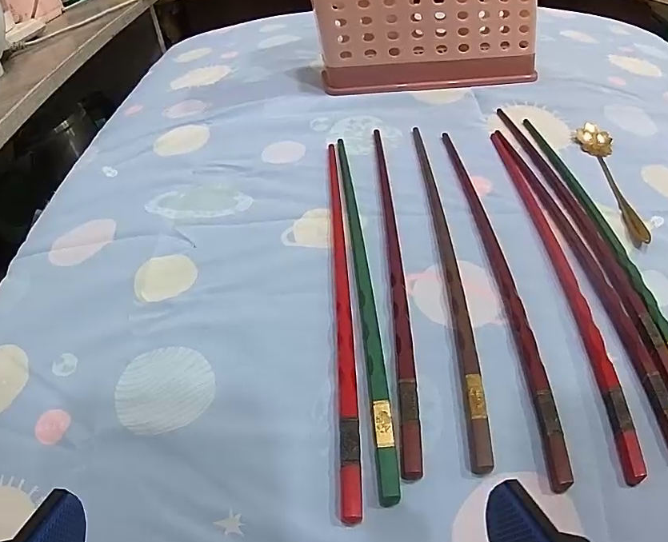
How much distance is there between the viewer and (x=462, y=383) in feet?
0.61

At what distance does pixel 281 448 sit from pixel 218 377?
0.146 ft

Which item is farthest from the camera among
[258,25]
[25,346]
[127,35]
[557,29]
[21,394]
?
[127,35]

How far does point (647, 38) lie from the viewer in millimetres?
510

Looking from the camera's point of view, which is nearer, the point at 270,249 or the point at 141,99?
the point at 270,249

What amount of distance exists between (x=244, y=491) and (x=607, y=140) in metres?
0.31

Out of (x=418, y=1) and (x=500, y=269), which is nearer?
(x=500, y=269)

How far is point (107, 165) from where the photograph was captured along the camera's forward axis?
0.35 metres

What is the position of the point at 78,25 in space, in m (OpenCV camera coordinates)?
(-0.316, -0.334, 0.522)

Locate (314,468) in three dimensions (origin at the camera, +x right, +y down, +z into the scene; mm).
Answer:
(-6, 71, 168)

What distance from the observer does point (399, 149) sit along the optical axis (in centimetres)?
31.1

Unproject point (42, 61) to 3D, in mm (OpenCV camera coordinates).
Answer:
(-297, -237, 424)

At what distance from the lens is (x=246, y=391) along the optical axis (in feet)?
0.64

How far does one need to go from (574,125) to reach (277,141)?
21.7cm

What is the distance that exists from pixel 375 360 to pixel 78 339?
0.15m

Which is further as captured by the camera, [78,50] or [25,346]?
[78,50]

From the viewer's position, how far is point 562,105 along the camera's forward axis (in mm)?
345

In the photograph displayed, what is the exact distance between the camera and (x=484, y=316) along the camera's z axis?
0.689ft

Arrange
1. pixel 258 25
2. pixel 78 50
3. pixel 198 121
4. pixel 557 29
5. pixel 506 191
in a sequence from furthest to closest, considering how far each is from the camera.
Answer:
pixel 258 25, pixel 557 29, pixel 78 50, pixel 198 121, pixel 506 191

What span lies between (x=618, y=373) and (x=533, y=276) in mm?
63

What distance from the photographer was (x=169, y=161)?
0.34m

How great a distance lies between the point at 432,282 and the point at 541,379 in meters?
0.07

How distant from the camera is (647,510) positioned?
0.14m
